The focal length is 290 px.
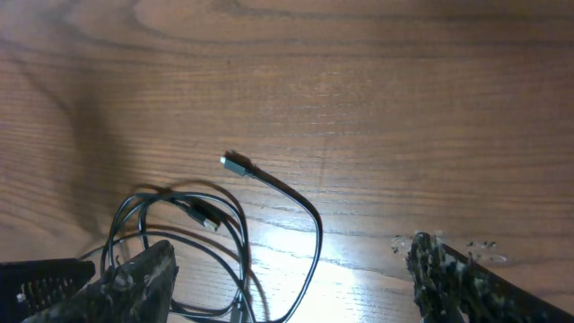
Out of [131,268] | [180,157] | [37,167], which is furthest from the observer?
[37,167]

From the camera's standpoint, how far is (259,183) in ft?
0.87

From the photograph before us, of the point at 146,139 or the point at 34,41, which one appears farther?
the point at 34,41

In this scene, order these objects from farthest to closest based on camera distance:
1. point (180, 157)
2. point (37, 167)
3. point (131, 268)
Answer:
point (37, 167) > point (180, 157) > point (131, 268)

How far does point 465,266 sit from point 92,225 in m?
0.37

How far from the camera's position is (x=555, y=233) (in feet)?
0.68

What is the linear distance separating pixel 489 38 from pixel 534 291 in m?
0.19

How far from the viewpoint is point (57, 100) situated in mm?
321

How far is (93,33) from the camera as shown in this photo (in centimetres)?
29.6

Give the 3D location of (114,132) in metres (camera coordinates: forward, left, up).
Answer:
(0.305, 0.179, 0.029)

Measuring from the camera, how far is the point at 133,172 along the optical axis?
0.998 ft

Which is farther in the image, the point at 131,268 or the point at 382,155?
the point at 382,155

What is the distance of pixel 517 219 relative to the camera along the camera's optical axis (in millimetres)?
212

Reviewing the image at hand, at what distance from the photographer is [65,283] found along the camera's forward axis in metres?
0.27

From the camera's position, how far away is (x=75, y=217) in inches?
13.23

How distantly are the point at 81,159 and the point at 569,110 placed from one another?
440 mm

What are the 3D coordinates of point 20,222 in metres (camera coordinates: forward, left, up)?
(0.364, 0.333, -0.078)

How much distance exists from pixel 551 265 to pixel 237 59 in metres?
0.29

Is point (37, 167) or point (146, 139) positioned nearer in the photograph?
point (146, 139)

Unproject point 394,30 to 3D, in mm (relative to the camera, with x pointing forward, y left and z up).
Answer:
(219, -83, 98)

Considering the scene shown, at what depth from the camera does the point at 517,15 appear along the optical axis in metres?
0.20

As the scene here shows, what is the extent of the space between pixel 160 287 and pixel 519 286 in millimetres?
257

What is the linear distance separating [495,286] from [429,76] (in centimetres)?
19.0
